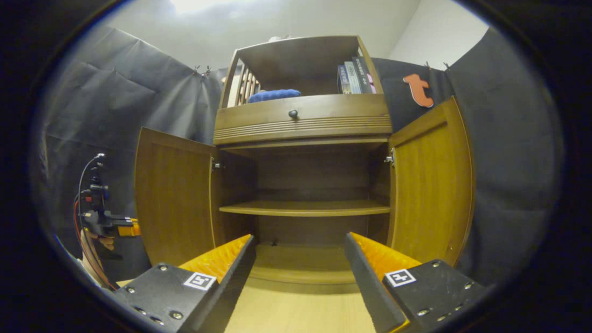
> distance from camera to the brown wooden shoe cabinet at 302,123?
From where the picture was taken, the brown wooden shoe cabinet at 302,123 is about 49.3 cm away.
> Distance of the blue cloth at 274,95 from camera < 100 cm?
yes
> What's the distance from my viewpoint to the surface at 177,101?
The surface at 177,101 sits 80.7 cm from the camera.
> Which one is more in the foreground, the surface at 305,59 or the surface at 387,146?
Comparing the surface at 305,59 and the surface at 387,146, the smaller distance from the camera belongs to the surface at 387,146.
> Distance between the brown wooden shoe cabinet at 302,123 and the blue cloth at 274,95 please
The distance from the brown wooden shoe cabinet at 302,123 to the blue cloth at 274,95 is 17.6 cm.
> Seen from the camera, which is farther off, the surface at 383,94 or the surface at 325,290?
Seen from the camera, of the surface at 383,94 and the surface at 325,290 the further one is the surface at 383,94.
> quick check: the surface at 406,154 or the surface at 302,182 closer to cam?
The nearer to the camera, of the surface at 406,154 and the surface at 302,182, is the surface at 406,154.
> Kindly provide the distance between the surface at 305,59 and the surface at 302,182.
In the real scene, the surface at 305,59 and the surface at 302,182 are separated by 74.9 cm, point to point.
